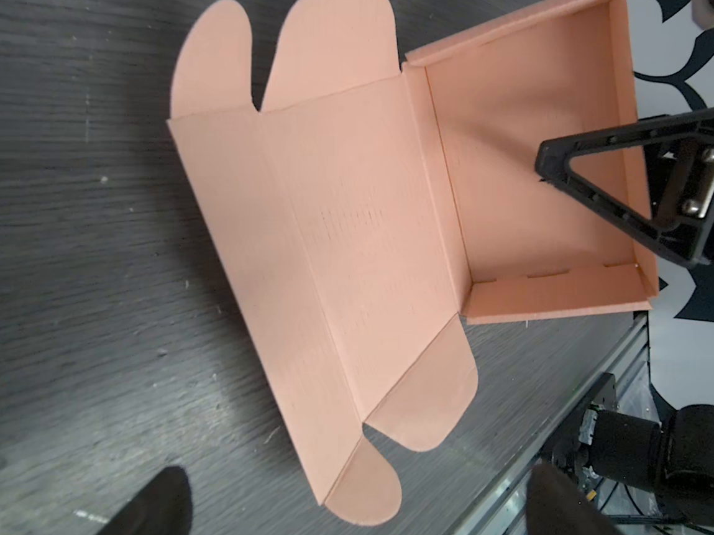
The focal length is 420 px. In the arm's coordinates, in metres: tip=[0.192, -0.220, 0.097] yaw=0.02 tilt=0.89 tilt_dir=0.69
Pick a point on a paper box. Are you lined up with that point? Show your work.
Paper box: at (355, 233)
Going straight down, the gripper lands at: (186, 405)
Error right in the image ~ 0.081 m
Error up in the image ~ 0.064 m
Image right, in the arm's axes = (cos(yaw), sin(yaw)) = (cos(0.02), sin(0.02)) = (1.000, 0.020)
Image up, in the arm's axes = (-sin(yaw), cos(yaw)) = (-0.020, 1.000)
Move = error right * image right + error up * image up = 0.081 * (1.000, 0.020) + 0.064 * (-0.020, 1.000) = (0.080, 0.066) m
New position = tip + move = (0.192, -0.220) + (0.080, 0.066) = (0.272, -0.154) m
Length of the move = sqrt(0.080**2 + 0.066**2) = 0.104 m
Lined up (within 0.02 m)? 0.104 >= 0.02, so no
